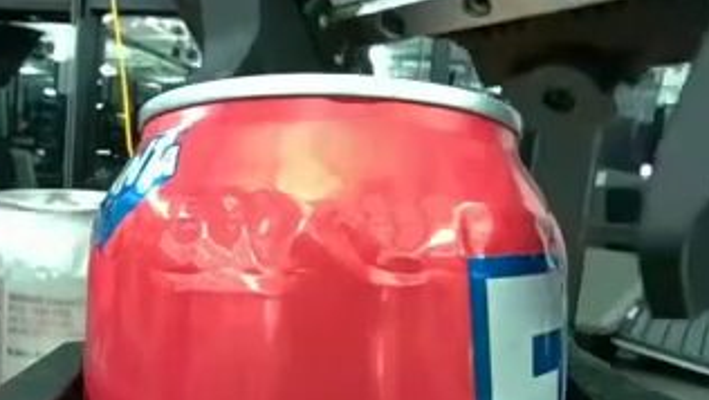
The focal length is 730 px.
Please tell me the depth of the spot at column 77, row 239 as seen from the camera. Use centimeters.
around 20.6 centimeters
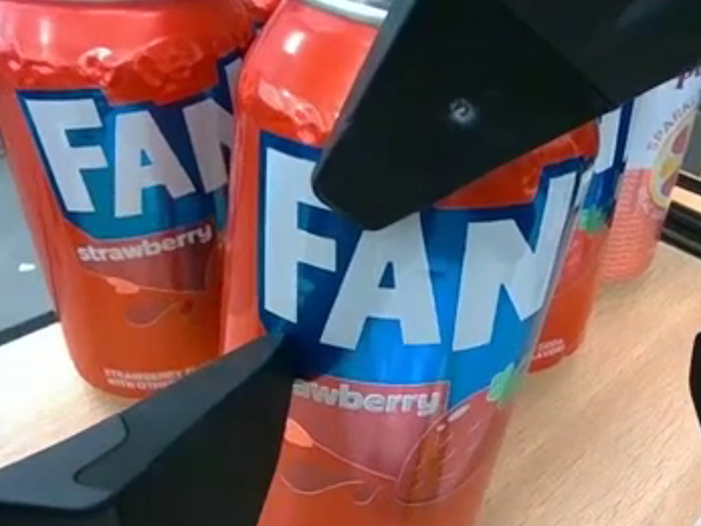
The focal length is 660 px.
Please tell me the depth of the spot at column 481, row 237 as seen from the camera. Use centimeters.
around 9.7 centimeters
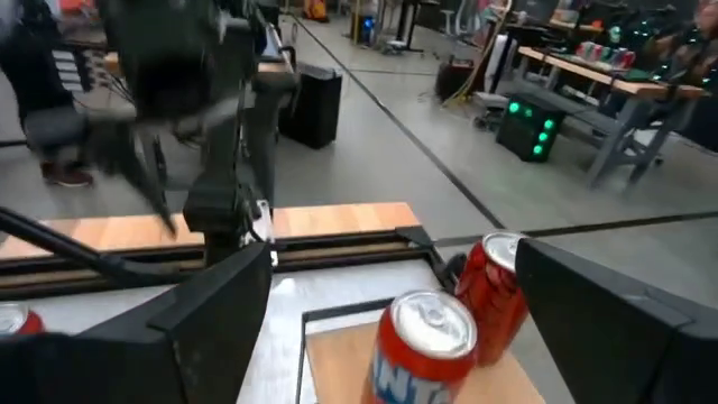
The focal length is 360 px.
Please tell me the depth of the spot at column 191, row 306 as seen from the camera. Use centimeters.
around 6.7 centimeters
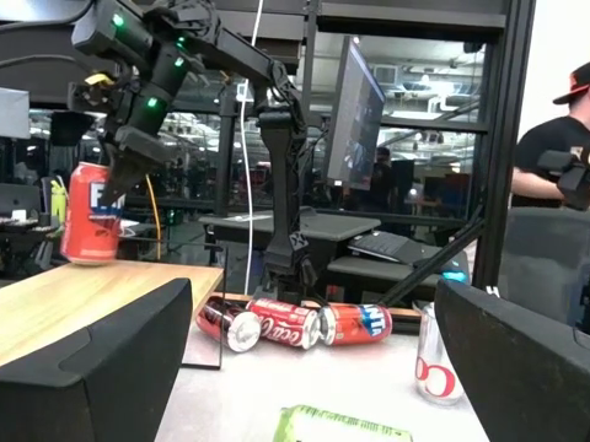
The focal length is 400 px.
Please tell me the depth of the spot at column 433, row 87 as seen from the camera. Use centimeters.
around 299.4 centimeters
